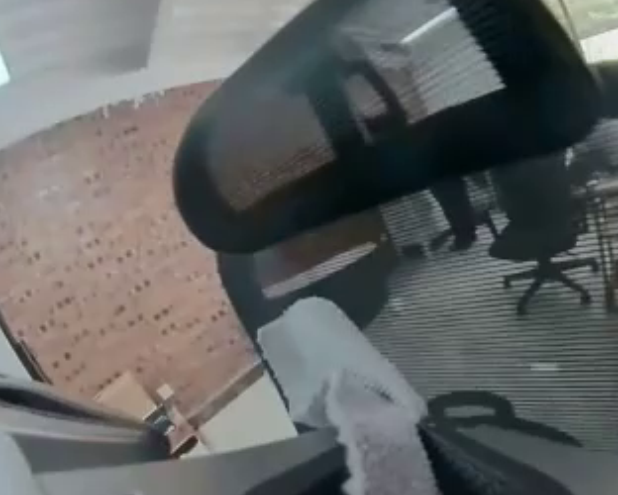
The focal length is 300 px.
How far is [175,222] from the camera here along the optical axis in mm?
2387

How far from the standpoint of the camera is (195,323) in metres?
2.362

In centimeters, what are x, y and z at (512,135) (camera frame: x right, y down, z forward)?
(11.1, -6.8, 13.9)

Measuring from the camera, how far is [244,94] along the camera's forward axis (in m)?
0.260

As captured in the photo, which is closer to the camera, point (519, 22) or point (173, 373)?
point (519, 22)

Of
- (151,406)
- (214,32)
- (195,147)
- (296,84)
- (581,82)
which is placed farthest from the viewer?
(214,32)

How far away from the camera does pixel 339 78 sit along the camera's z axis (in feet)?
0.658

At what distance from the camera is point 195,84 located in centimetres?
253.8

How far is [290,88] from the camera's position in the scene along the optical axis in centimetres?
22.9

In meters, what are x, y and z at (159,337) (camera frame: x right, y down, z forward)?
(-1.144, 0.643, 2.236)

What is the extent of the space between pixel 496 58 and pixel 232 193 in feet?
0.858

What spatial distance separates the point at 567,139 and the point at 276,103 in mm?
215

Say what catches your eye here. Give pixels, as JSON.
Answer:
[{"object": "grey cloth", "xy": [389, 490]}]

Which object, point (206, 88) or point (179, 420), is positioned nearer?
point (179, 420)

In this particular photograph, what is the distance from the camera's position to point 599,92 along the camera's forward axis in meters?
0.102

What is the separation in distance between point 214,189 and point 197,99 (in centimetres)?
266.5

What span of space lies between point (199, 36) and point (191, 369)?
272.7cm

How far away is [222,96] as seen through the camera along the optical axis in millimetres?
279
